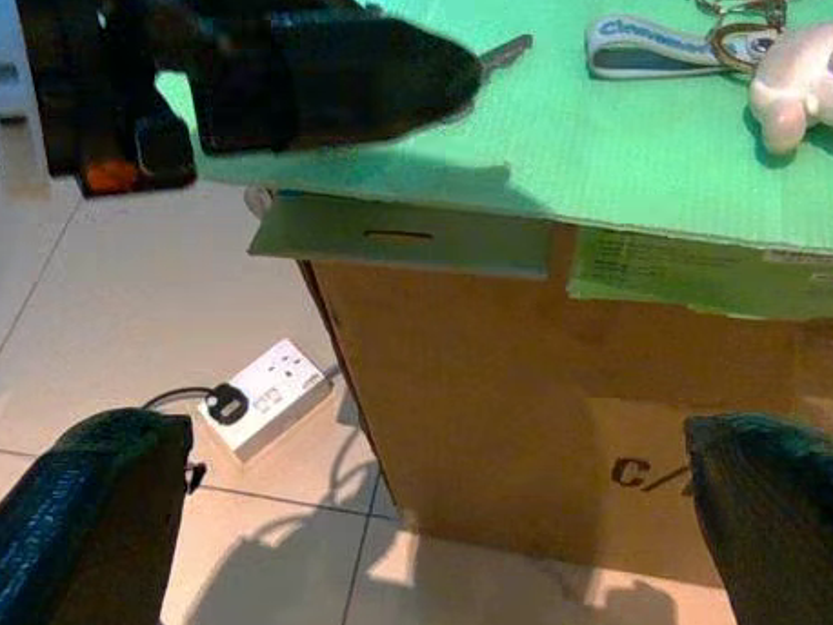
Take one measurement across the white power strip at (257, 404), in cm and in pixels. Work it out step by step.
True size ~ 13.4 cm
Endpoints: (217, 437), (310, 361)
Apparent size = sqrt((310 - 217)**2 + (437 - 361)**2) = 120 px
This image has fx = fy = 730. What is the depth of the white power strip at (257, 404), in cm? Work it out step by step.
Distance from the camera = focal length * true size / apparent size = 730 * 13.4 / 120 = 81.5 cm
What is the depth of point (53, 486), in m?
0.072
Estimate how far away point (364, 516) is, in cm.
77.5
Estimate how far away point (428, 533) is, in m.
0.748
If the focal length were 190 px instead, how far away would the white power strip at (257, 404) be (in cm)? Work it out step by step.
Distance from the camera = focal length * true size / apparent size = 190 * 13.4 / 120 = 21.2 cm
